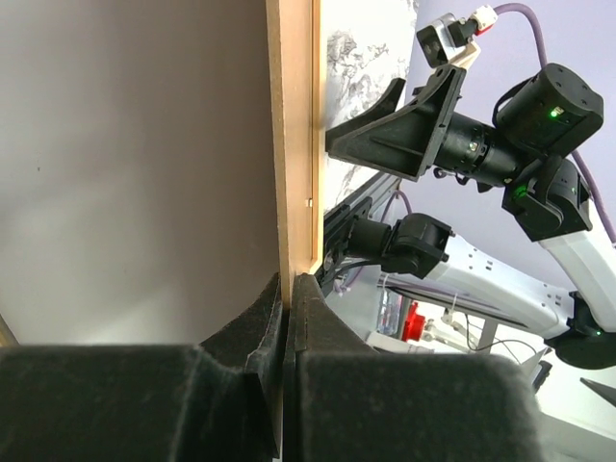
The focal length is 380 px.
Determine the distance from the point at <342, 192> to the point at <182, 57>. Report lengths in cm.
35.1cm

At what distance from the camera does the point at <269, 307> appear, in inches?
4.0in

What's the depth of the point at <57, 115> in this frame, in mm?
173mm

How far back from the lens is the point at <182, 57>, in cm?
22.9cm

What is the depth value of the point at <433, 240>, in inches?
20.9in

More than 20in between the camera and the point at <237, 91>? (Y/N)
N

